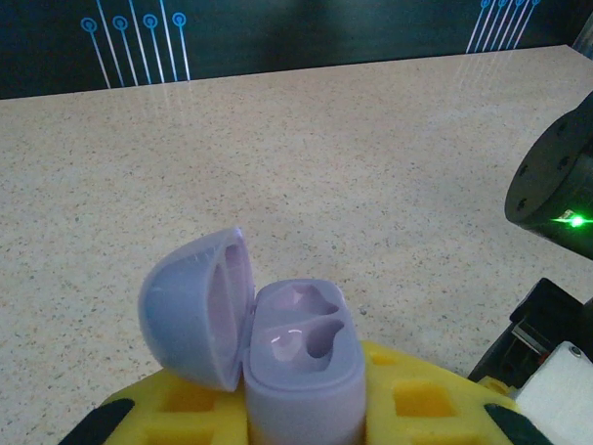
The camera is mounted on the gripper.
The charging case near (304, 378) and point (218, 206) sit about thirty-six centimetres from each other.
The depth of the lid near (190, 314) is six centimetres.
Point (239, 346) and point (469, 383) sit about four centimetres from each other.
Subtracting the depth of the charging case near (304, 378) from that of point (218, 206) gives thirty-five centimetres.
The distance from the camera to point (38, 393) comes out to twenty-seven centimetres.
Looking through the camera, point (469, 383) is about seven centimetres away.
Of point (543, 378) and point (400, 147), the one in front from the camera's view is point (543, 378).
The range from the camera to point (566, 8) is sixty-nine centimetres.
